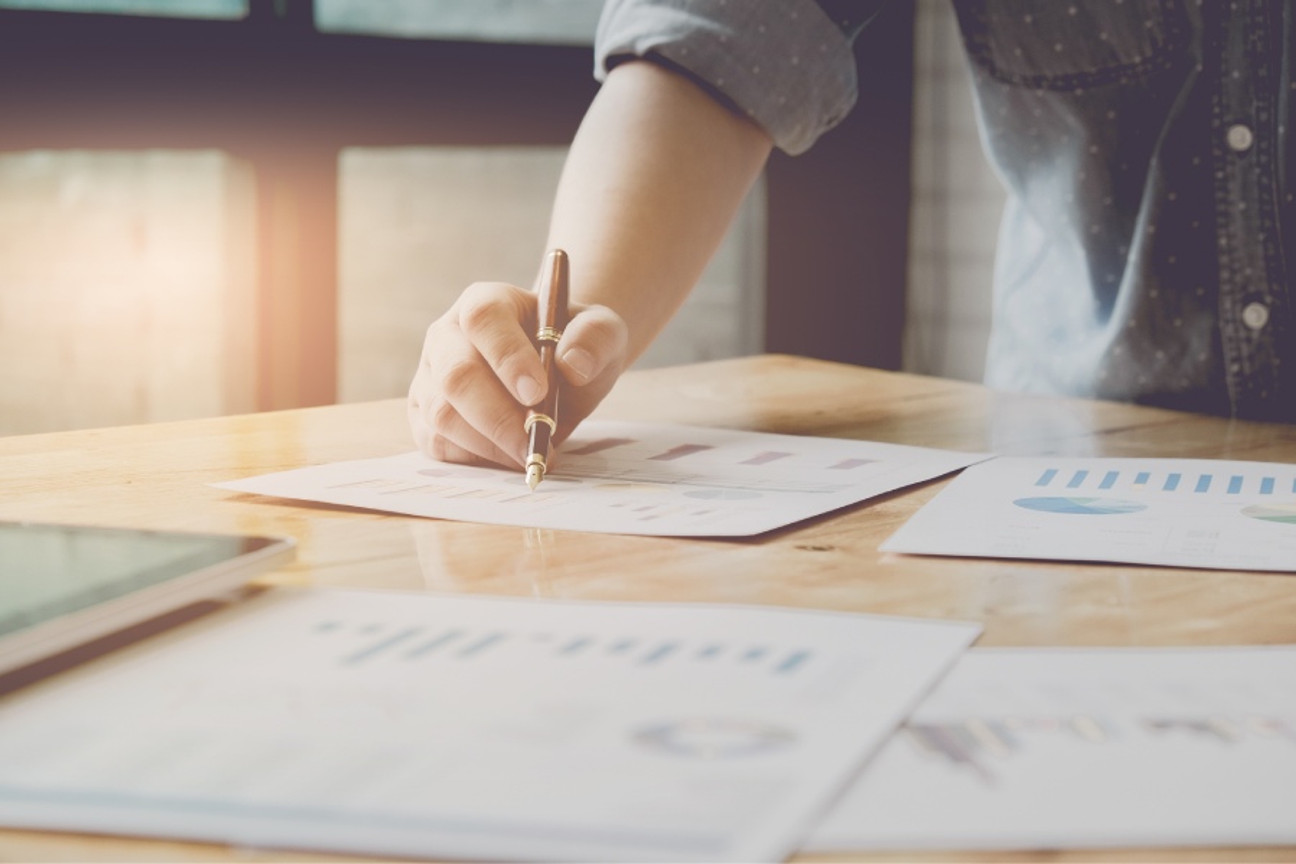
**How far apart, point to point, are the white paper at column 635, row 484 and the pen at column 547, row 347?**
Looks like 9.8 centimeters.

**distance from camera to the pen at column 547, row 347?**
It's roughly 111.2 centimeters from the lens.

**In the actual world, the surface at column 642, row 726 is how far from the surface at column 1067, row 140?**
83.5 centimeters

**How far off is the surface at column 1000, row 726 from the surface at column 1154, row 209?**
I get 73.6 centimeters.

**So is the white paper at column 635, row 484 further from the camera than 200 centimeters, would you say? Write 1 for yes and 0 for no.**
0

